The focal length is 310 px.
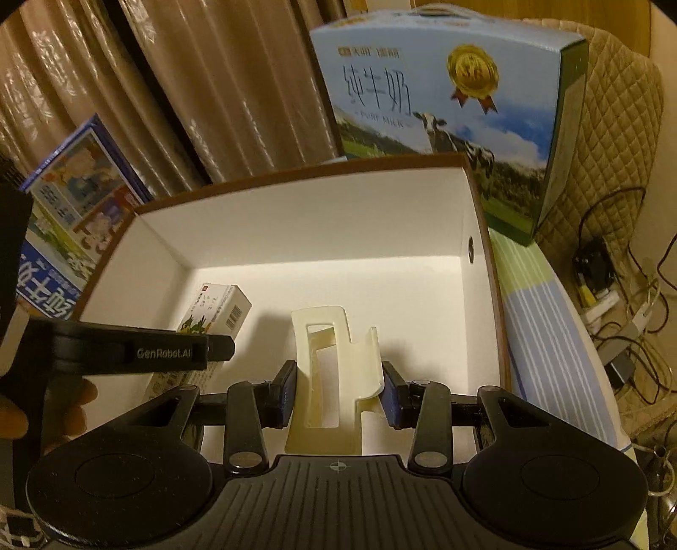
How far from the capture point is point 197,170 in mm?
1286

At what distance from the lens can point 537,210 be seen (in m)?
0.238

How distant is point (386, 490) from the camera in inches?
1.92

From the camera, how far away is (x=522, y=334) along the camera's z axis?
235 millimetres

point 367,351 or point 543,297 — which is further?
point 543,297

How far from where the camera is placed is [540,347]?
224 mm

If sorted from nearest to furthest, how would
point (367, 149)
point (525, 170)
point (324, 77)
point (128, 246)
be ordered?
point (525, 170)
point (128, 246)
point (324, 77)
point (367, 149)

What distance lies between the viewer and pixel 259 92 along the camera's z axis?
1056mm

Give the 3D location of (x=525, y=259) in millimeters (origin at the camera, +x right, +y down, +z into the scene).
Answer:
(184, -33, 273)

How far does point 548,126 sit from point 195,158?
143.7cm

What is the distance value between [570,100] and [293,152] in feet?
4.334

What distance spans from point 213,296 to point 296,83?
1136mm

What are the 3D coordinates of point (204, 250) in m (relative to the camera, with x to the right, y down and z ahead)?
(-0.154, -0.049, 0.340)

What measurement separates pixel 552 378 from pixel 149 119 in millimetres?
1445

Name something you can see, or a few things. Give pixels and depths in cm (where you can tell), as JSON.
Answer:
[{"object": "milk carton", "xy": [444, 97], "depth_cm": 22.5}, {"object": "cream plastic holder", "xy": [328, 360]}]

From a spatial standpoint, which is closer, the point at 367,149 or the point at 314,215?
the point at 314,215

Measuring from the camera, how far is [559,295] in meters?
0.242

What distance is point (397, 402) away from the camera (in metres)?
0.098
